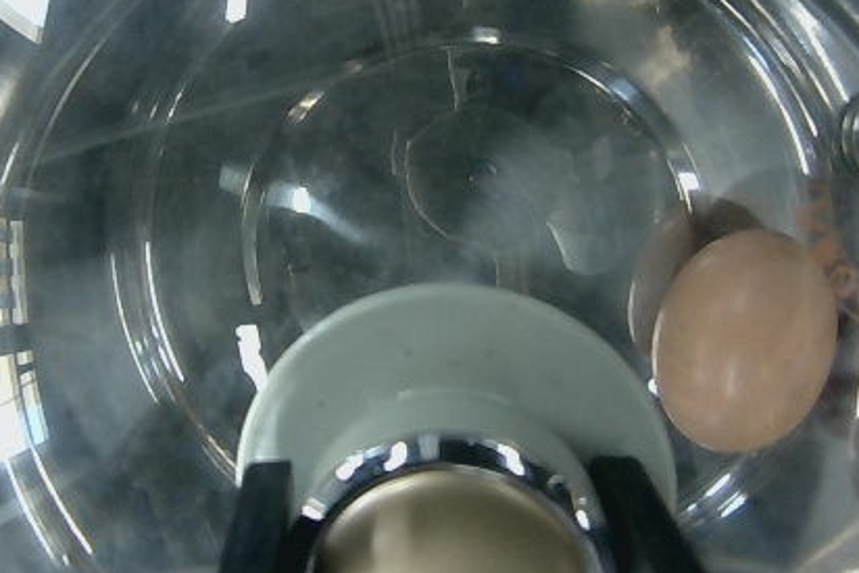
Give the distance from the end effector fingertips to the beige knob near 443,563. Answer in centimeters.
The gap is 3.0cm.
